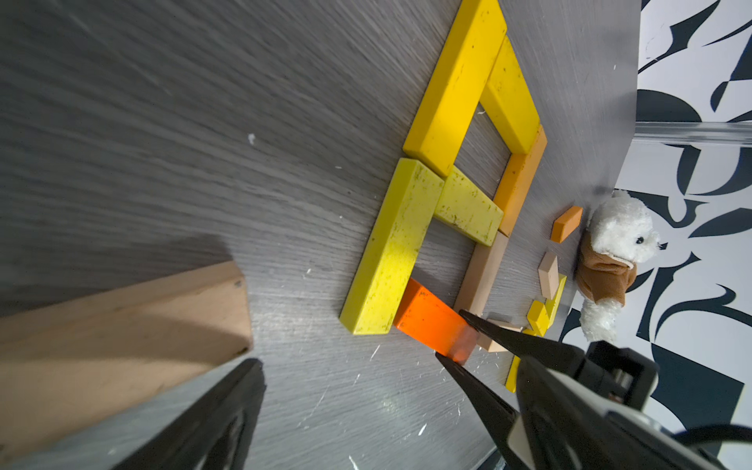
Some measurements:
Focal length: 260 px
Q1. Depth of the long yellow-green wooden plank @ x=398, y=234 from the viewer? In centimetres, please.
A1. 13.4 cm.

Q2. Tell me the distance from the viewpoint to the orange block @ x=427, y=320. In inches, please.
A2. 6.5 in.

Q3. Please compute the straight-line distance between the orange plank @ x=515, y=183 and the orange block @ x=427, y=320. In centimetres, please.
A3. 13.2 cm.

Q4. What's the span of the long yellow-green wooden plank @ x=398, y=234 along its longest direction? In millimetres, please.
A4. 87 mm.

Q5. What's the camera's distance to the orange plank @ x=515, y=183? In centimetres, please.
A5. 21.8 cm.

